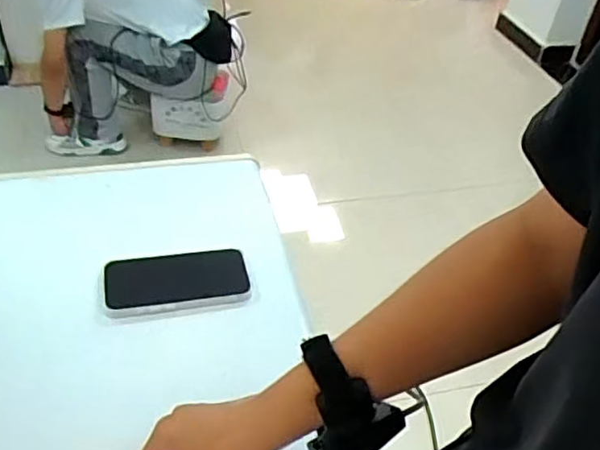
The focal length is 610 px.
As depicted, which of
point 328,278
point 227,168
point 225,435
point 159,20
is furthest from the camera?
point 328,278

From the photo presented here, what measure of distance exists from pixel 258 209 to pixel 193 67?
1333 millimetres

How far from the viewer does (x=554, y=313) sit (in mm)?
405

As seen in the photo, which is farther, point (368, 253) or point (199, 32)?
point (368, 253)

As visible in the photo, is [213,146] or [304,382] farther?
[213,146]

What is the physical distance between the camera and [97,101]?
2.052 metres

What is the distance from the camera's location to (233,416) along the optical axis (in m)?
0.419

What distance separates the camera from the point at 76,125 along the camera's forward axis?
6.884ft

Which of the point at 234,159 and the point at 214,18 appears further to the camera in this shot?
the point at 214,18

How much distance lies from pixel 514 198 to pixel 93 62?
5.147 feet

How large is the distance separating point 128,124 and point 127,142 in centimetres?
7.8

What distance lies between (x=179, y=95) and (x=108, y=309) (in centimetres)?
160.3

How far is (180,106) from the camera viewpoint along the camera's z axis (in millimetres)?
2123

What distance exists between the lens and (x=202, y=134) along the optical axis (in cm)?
226.1

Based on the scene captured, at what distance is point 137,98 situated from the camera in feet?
7.370

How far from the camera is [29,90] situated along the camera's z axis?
8.017 ft

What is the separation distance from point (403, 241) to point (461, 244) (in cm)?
180.0

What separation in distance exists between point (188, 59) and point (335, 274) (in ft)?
2.890

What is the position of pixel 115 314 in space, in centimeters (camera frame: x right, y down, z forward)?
(-17.9, 8.7, 59.0)

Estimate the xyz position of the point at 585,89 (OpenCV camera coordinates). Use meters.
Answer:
(0.143, -0.068, 0.309)

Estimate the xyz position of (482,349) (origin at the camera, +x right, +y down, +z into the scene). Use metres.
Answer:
(0.124, 0.084, 0.416)

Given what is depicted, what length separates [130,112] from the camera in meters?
2.288

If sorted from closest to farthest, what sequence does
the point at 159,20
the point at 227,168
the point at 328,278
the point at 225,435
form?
the point at 225,435 < the point at 227,168 < the point at 159,20 < the point at 328,278
